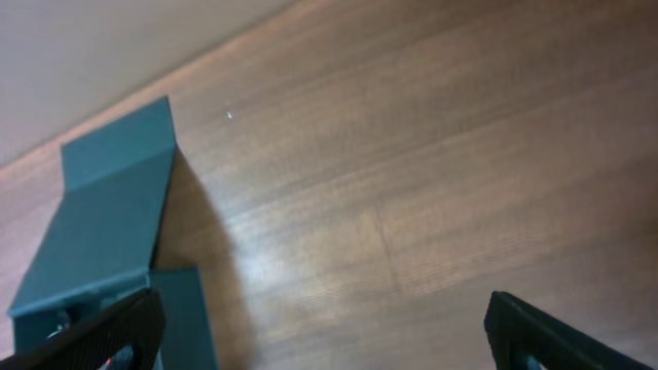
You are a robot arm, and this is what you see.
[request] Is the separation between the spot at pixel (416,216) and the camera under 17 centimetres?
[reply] no
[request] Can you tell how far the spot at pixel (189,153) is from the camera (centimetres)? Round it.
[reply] Approximately 44 centimetres.
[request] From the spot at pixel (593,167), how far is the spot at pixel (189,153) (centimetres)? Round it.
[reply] I get 45 centimetres.
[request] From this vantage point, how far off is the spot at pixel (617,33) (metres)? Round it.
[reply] I'd say 0.33 metres.
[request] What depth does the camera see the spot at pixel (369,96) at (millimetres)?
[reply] 385 millimetres from the camera.
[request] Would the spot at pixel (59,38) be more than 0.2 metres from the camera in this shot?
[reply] yes
